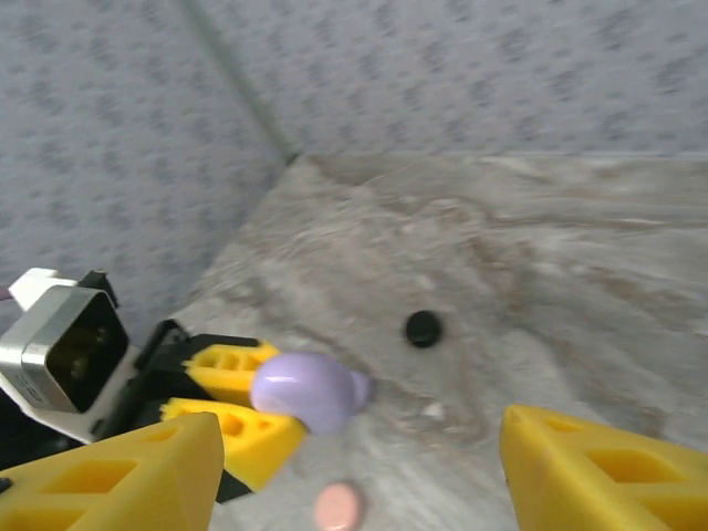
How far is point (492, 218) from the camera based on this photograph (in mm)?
605

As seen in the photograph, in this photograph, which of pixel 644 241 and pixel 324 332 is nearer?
pixel 644 241

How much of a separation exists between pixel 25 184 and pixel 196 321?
0.321 metres

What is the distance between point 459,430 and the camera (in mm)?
442

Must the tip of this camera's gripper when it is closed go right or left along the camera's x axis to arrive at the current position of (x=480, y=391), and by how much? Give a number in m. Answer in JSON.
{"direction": "right", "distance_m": 0.131}

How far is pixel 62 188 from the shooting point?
668 mm

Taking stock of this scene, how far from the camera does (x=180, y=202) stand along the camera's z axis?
827mm

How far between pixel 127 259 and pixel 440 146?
58.9 cm

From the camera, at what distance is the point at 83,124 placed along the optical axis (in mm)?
677

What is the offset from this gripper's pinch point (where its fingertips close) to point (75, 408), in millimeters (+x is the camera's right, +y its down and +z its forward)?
(-115, 23, 81)

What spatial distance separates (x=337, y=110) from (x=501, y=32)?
0.343 meters

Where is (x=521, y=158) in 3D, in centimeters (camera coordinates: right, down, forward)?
(25.2, -16.2, 65.7)

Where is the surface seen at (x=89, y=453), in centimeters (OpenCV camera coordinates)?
(-4.5, 3.2, 7.3)

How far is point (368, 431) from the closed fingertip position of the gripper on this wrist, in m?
0.417

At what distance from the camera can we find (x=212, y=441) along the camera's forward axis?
9.0 centimetres

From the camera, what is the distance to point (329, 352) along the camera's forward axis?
0.576 meters

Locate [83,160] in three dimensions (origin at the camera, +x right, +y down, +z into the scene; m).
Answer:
(-0.437, -0.167, 0.685)

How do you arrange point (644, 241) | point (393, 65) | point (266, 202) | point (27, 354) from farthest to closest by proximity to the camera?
point (266, 202) > point (393, 65) > point (644, 241) > point (27, 354)

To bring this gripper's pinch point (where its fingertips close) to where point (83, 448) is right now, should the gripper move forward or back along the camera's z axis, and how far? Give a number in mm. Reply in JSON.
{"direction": "back", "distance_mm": 20}

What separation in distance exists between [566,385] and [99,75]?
2.604ft

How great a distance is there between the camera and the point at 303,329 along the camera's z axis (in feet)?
2.035

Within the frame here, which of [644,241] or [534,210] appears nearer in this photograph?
[644,241]

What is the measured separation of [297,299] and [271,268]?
0.338 feet

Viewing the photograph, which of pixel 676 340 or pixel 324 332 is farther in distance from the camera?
pixel 324 332

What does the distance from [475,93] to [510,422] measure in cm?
63.7

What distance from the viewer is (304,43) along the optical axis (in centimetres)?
72.3

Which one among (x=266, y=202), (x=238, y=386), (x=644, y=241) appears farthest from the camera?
(x=266, y=202)
